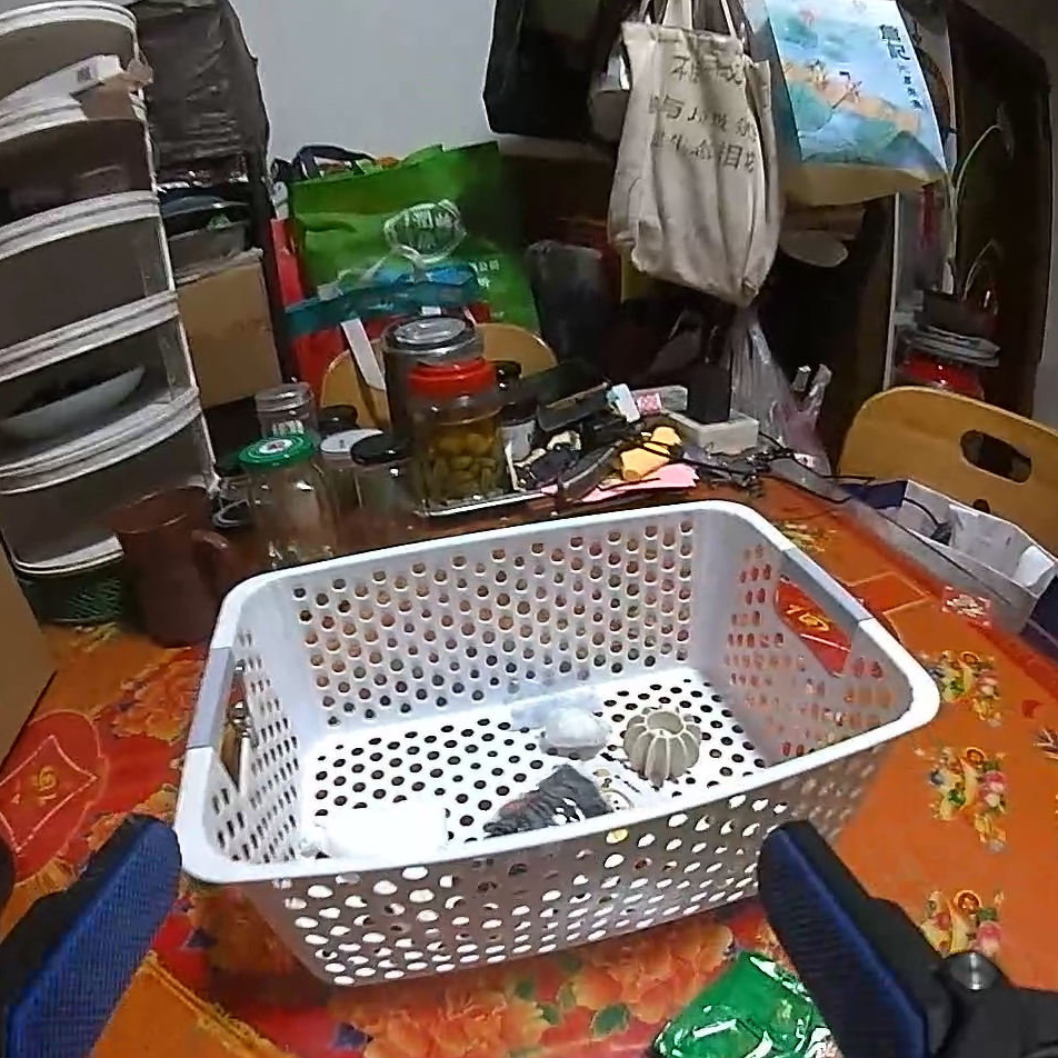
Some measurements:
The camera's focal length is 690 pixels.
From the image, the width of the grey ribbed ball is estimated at 4.8 centimetres.
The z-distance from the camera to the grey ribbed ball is 38.3 centimetres.
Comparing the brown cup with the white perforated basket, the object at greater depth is the brown cup.
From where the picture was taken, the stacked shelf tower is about 44.0 centimetres away.
